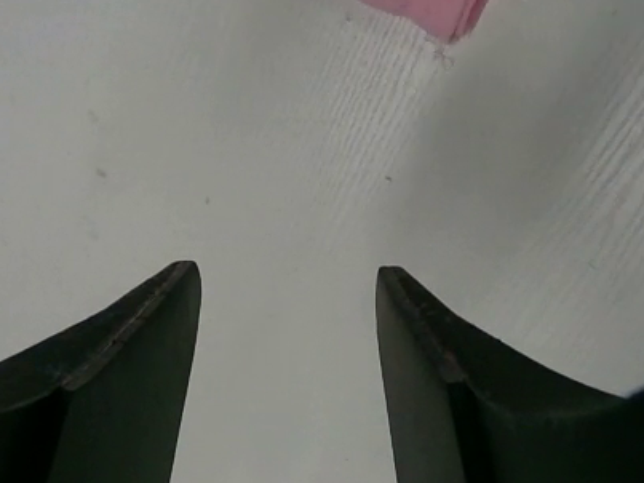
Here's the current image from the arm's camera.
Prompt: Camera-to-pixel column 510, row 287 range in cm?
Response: Around 28.2cm.

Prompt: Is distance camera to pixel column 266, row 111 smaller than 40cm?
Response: Yes

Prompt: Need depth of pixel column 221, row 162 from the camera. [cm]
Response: 30.2cm from the camera.

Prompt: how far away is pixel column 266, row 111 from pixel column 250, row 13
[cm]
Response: Roughly 4.4cm.

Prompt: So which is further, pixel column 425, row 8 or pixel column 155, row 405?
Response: Pixel column 425, row 8, it's more distant.

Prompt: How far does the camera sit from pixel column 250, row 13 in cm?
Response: Approximately 27.3cm.

